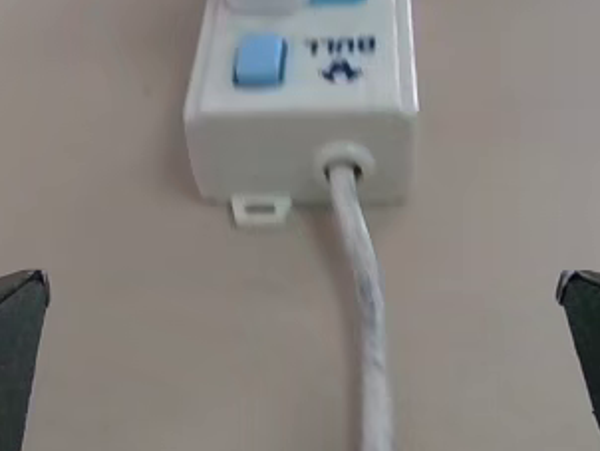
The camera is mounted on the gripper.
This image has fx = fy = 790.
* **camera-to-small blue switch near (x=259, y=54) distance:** 0.20 meters
